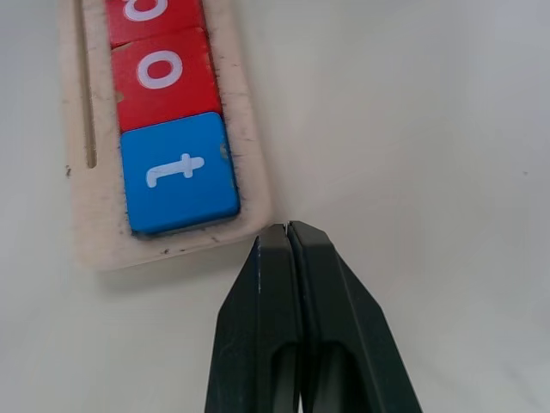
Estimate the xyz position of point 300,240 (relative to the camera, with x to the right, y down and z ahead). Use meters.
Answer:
(0.007, 0.008, 0.078)

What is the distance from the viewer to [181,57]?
10.4 cm

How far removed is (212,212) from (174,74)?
45 mm

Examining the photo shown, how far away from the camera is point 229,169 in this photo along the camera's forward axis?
0.09 meters

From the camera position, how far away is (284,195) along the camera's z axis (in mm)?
106

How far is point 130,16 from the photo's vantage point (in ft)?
0.36

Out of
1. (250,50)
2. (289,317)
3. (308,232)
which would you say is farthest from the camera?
(250,50)

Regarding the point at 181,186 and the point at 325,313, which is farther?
the point at 181,186

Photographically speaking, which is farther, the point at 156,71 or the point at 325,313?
the point at 156,71

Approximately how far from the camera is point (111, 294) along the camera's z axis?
0.10m

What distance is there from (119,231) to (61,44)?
71 mm

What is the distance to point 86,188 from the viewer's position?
0.326ft

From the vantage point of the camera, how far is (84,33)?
0.11m

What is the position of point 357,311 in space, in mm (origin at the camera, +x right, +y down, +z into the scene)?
(16, 20, 64)

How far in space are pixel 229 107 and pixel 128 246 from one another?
5.0 centimetres

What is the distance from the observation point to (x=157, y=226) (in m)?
0.09

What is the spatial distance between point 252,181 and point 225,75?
0.119 ft

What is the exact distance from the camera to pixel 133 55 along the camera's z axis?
0.347 feet

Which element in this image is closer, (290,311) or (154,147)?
(290,311)

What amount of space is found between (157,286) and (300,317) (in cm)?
5.4

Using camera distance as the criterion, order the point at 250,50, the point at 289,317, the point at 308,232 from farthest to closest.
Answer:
the point at 250,50
the point at 308,232
the point at 289,317

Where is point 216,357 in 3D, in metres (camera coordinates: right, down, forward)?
(-0.009, 0.026, 0.058)
